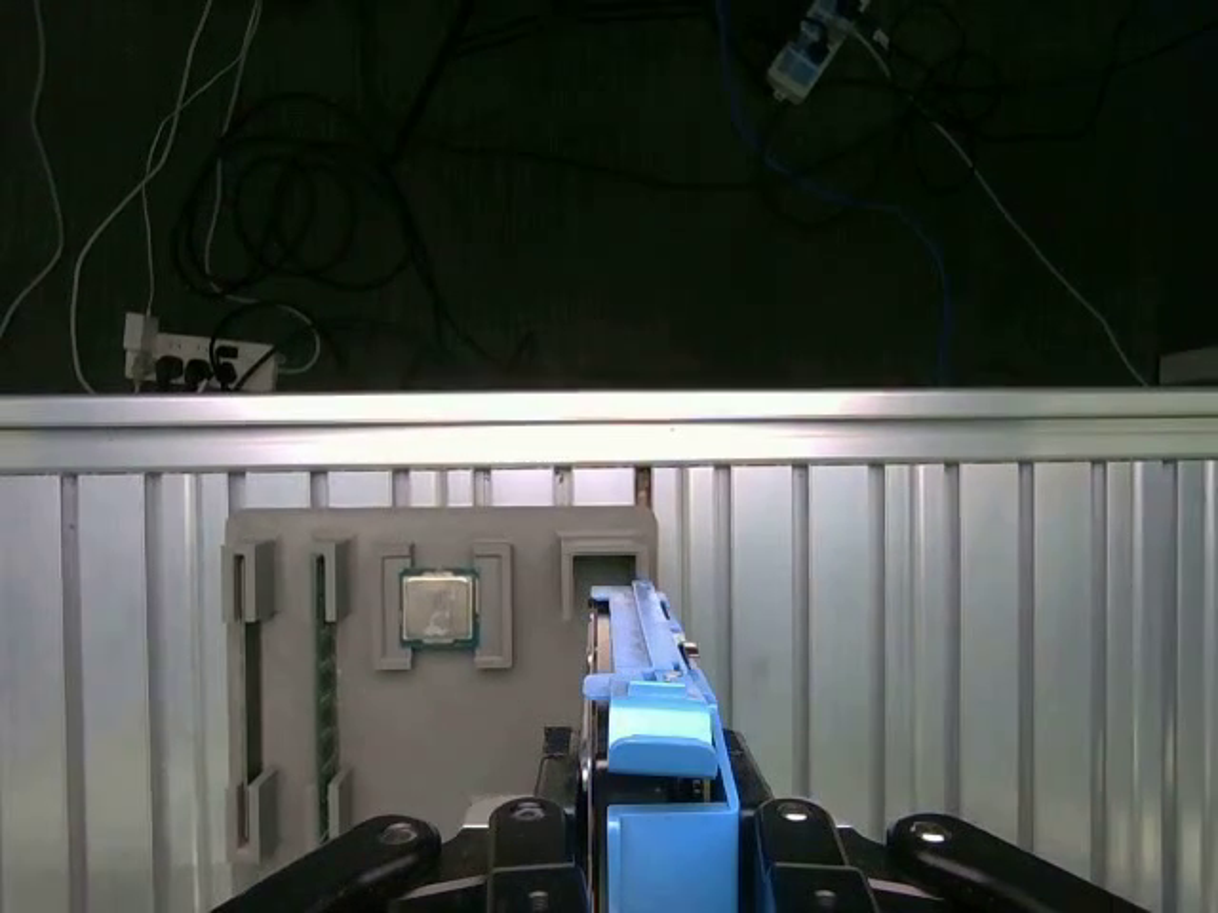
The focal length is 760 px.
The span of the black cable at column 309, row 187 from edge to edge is 13.2 inches.
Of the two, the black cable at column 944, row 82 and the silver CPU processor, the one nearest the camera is the silver CPU processor.
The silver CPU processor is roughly 1.4 inches across.
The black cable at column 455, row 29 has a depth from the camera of 46.3 inches.
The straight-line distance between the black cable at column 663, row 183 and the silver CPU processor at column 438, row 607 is 39.6 inches.
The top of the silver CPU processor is 0.9 inches above the table.
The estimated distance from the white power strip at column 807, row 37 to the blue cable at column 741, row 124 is 6.7 inches.
